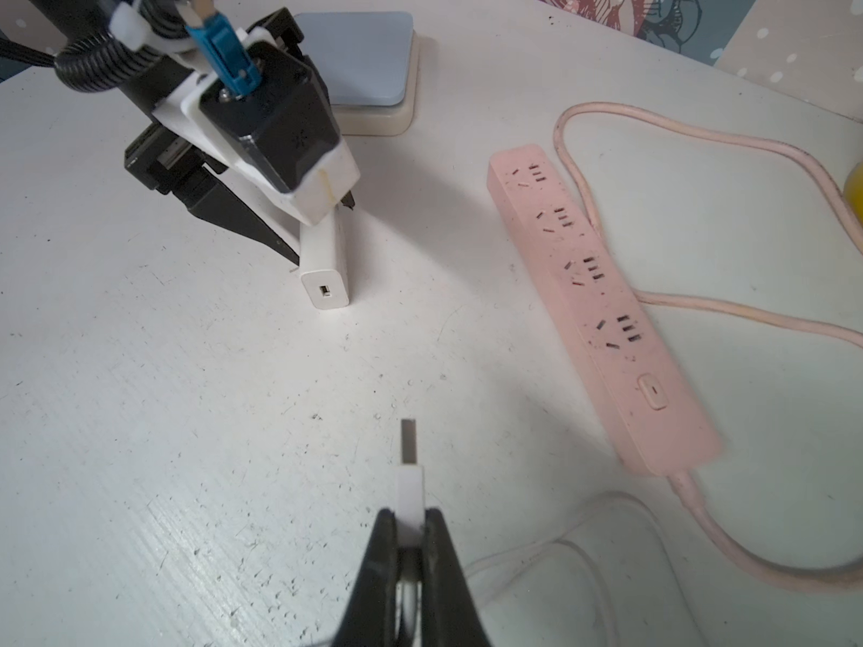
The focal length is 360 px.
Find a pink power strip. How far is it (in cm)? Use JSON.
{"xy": [657, 423], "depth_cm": 19.6}
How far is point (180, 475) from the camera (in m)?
0.221
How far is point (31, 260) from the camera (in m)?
0.295
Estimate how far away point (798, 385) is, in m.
0.228
